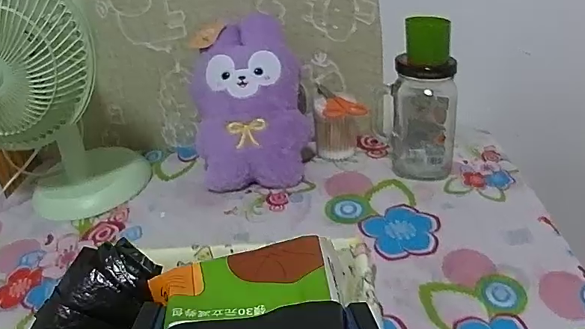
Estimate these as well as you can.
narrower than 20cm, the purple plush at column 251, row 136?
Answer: Yep
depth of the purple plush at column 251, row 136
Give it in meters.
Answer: Around 0.520m.
